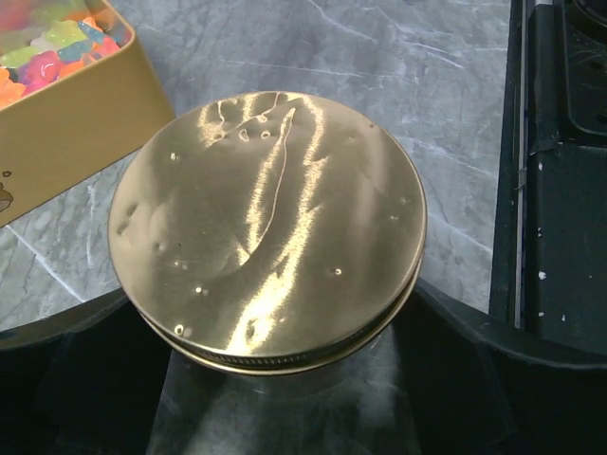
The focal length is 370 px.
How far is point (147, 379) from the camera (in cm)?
11.3
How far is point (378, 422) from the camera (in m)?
0.13
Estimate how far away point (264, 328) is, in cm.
7.7
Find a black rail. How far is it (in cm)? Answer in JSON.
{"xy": [560, 190], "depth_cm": 17.0}
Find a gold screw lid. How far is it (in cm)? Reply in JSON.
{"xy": [270, 228], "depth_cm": 8.8}
